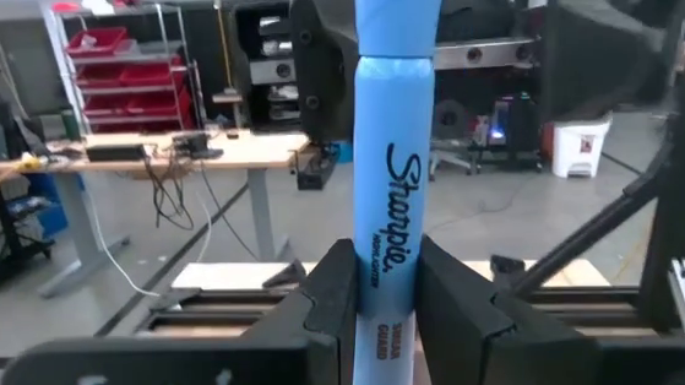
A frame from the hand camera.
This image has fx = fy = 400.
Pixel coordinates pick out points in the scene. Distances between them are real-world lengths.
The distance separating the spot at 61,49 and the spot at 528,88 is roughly 5.37 m.
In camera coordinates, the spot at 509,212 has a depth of 2.88 m.
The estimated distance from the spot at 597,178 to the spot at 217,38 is 4.10 m.
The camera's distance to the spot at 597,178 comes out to 3.41 m.
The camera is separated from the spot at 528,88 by 0.17 m.
